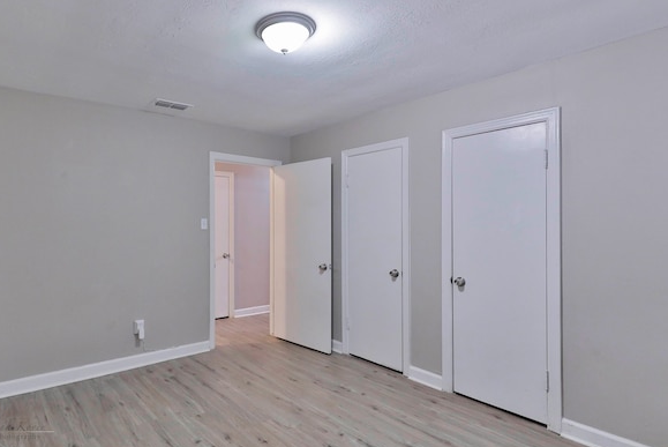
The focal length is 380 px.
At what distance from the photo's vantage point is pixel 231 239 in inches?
224

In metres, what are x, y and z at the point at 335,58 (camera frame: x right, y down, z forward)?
(0.01, -1.10, 2.51)

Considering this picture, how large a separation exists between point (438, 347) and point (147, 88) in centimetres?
322

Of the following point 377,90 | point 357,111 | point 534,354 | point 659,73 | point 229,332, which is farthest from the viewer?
point 229,332

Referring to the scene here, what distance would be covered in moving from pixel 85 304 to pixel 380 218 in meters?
2.81

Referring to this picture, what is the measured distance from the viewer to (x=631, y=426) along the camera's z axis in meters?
2.26

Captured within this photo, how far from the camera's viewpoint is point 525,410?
2.69 meters

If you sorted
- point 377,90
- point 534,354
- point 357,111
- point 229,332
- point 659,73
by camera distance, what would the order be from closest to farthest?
point 659,73 → point 534,354 → point 377,90 → point 357,111 → point 229,332

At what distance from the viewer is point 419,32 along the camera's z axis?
219 cm

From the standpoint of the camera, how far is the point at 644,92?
2229mm

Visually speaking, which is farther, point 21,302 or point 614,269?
point 21,302

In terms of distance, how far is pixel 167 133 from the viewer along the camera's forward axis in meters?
3.84

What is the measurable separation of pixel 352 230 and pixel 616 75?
2.44 m

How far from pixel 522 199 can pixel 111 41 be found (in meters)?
2.86

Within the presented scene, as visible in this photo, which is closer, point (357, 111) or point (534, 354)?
point (534, 354)

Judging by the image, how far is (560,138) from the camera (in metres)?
2.54

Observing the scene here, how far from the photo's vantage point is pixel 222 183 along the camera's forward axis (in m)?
5.64

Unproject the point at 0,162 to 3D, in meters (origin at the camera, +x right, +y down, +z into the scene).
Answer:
(-2.66, -0.49, 2.93)

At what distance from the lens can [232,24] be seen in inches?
80.5

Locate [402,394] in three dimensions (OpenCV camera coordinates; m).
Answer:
(0.54, 1.37, 3.08)

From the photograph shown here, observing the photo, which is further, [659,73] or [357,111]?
[357,111]

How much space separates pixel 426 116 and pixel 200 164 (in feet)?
7.87

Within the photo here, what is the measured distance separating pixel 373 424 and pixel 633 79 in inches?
106
